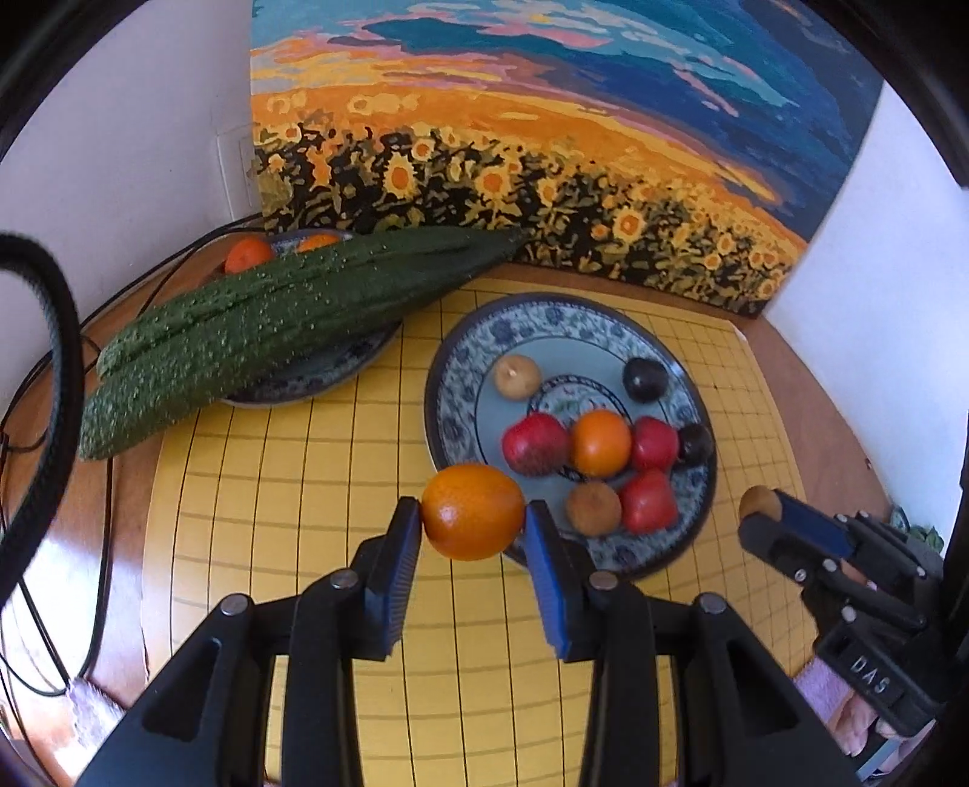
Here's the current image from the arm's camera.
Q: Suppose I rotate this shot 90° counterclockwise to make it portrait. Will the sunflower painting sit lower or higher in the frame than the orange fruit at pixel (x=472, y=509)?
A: Higher.
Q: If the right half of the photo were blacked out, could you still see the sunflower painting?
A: No.
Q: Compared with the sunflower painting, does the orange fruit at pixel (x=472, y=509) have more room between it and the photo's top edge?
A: Yes.
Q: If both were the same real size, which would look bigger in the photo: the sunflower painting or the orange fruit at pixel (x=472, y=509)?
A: The orange fruit.
